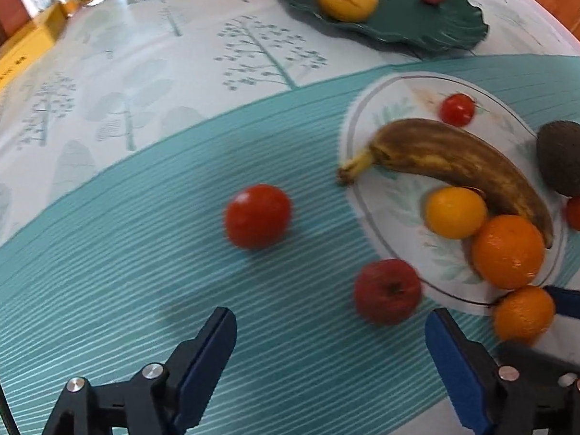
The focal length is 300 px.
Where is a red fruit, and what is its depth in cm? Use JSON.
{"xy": [389, 287], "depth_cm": 13.3}
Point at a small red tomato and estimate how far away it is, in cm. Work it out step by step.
Pixel: (258, 214)
Opposite edges: (224, 216), (290, 216)
Span in the image = 290 − 224 = 66 px
Actual span ≈ 3.3 cm
Depth = focal length × actual span / span in the image = 300 × 3.3 / 66 = 15.0 cm
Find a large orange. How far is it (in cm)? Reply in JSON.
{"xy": [509, 248], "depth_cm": 13.9}
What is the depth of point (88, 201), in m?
0.156
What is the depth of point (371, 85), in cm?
20.8
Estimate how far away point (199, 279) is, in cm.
15.1
